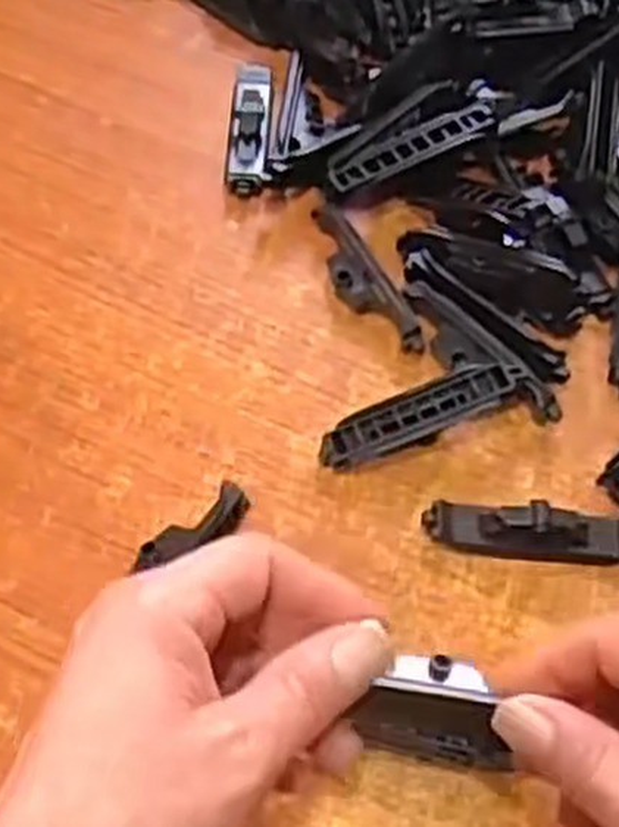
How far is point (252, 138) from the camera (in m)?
0.51
